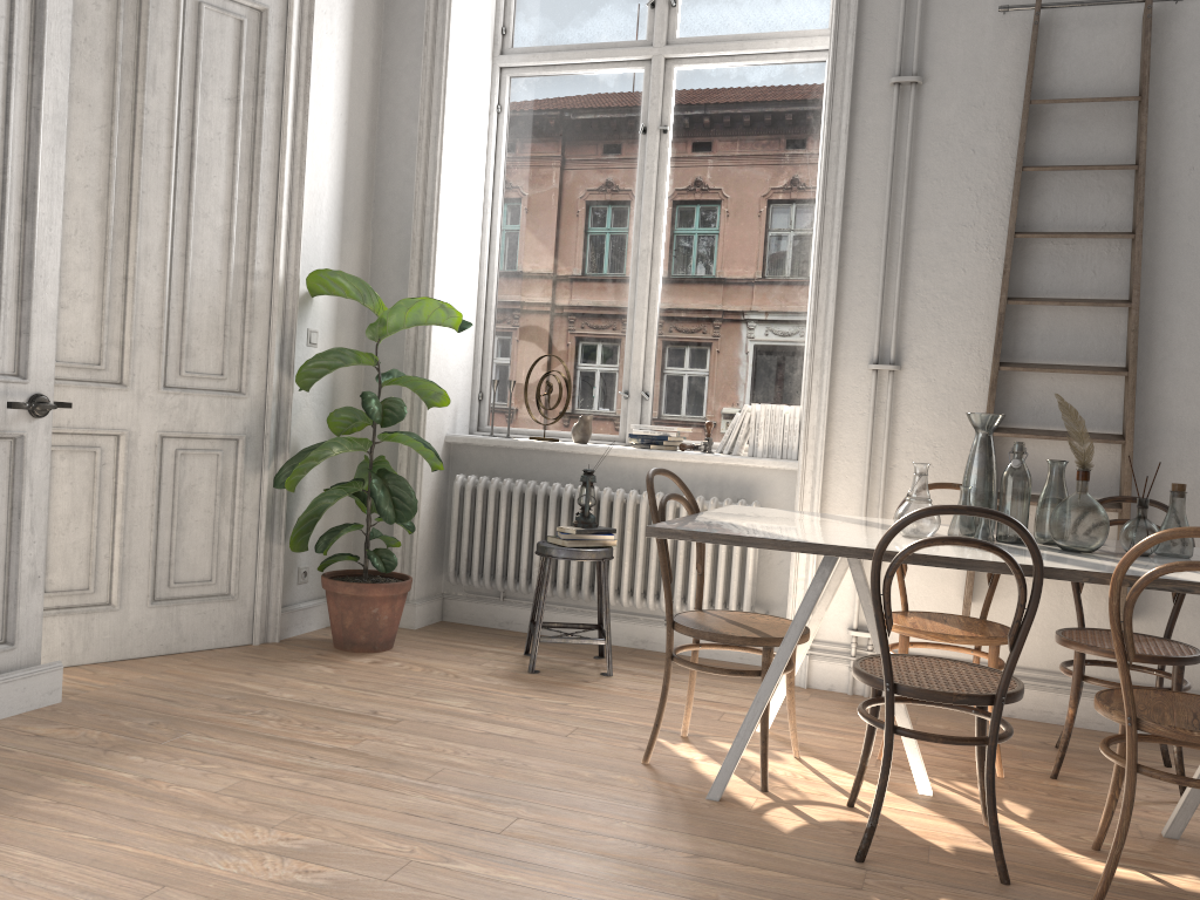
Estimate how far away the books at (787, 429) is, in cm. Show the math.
Edges: (788, 405), (788, 459)
Actual size ≈ 24.7 cm
Size in pixels = 459 − 405 = 54 px
Focal length ≈ 1040 px
Depth = focal length × actual size / size in pixels = 1040 × 24.7 / 54 = 475.7 cm
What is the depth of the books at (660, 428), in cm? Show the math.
Edges: (628, 427), (692, 429)
Actual size ≈ 30.7 cm
Size in pixels = √((692 − 628)² + (429 − 427)²) = 64 px
Depth = focal length × actual size / size in pixels = 1040 × 30.7 / 64 = 498.9 cm
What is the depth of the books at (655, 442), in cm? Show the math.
Edges: (629, 437), (682, 441)
Actual size ≈ 25.7 cm
Size in pixels = √((682 − 629)² + (441 − 437)²) = 53 px
Depth = focal length × actual size / size in pixels = 1040 × 25.7 / 53 = 504.3 cm
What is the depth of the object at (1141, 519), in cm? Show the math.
Edges: (1131, 455), (1119, 548)
Actual size ≈ 26.7 cm
Size in pixels = √((1131 − 1119)² + (548 − 455)²) = 94 px
Depth = focal length × actual size / size in pixels = 1040 × 26.7 / 94 = 295.4 cm
